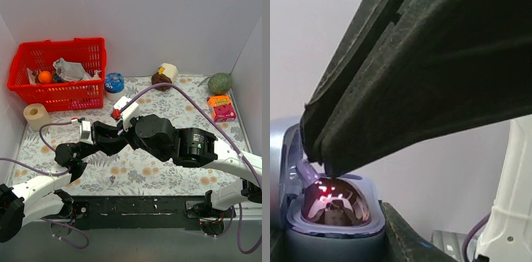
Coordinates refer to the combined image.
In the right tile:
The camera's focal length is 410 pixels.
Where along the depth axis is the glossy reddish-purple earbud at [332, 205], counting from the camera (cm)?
10.3 cm
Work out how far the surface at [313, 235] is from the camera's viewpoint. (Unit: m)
0.096 m
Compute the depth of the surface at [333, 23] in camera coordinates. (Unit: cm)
70.4 cm
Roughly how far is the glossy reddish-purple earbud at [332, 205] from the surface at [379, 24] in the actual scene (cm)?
5.0 cm
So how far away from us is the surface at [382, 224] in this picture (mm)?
109 mm
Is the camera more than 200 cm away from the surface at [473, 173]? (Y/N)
N
